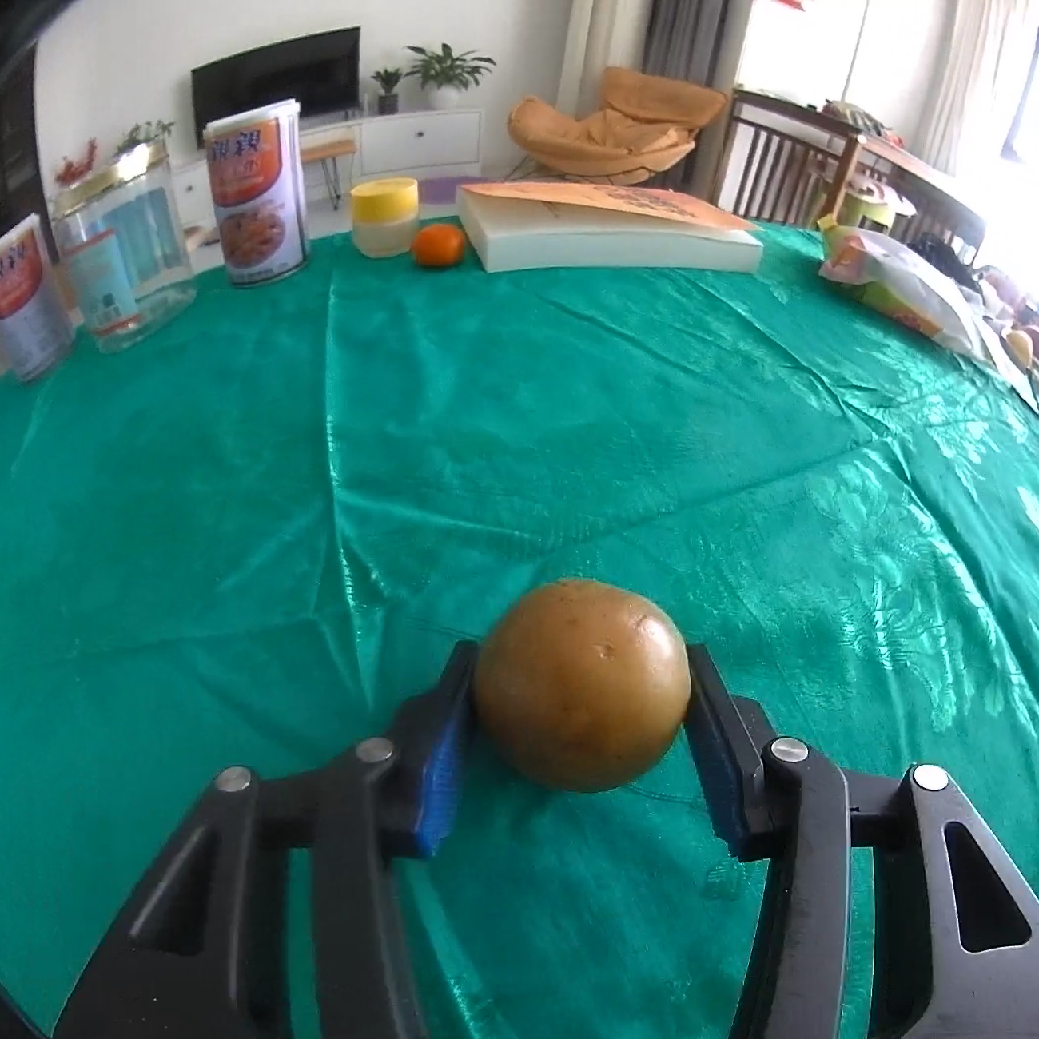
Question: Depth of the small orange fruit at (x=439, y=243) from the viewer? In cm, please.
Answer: Close to 25.1 cm.

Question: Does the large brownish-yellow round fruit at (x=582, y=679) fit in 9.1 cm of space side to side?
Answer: Yes

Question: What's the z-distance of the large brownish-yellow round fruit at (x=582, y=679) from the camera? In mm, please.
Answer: 86 mm or so.

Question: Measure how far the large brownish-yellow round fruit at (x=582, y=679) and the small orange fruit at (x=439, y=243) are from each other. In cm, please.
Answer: That's roughly 27.1 cm.

